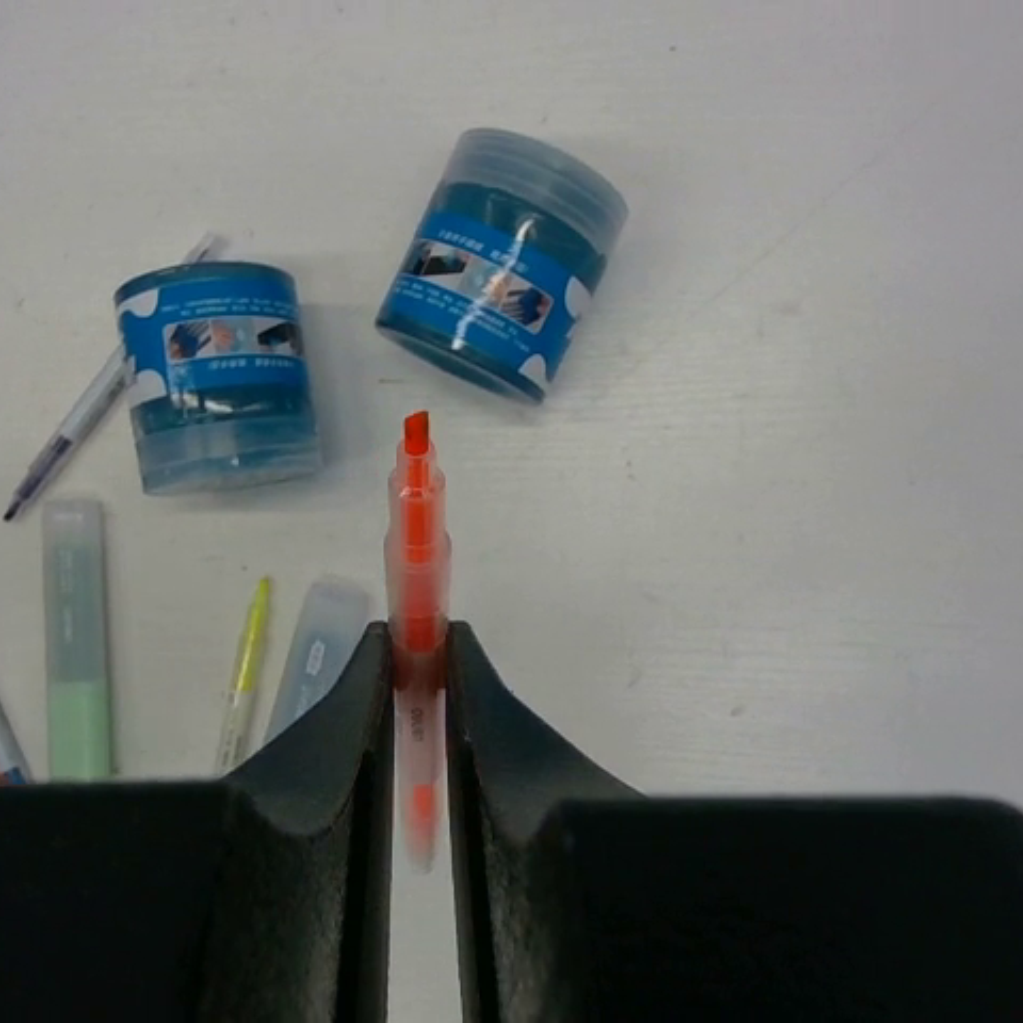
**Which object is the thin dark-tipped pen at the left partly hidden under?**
The left blue-labelled tub

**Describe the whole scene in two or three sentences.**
A dark two-jawed gripper holds an orange-red highlighter above a pale, whitish surface. Two clear-lidded tubs with blue labels lie on the surface, along with several pens and markers on the left side. The right side of the surface is mostly empty.

**how wide is the small round blue tub at [218, 374], more than 3.2cm?**
Yes.

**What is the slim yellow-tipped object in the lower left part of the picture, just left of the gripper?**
A yellow highlighter pen

